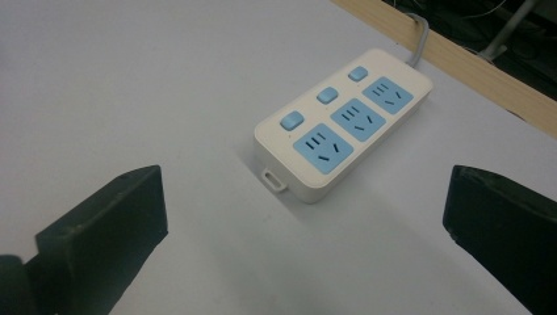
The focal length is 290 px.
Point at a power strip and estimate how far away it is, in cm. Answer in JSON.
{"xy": [315, 138], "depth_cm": 21.3}
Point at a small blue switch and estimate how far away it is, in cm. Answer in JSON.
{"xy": [293, 120], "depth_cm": 21.9}
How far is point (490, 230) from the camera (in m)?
0.074
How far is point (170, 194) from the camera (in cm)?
21.3
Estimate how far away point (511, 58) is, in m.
1.341
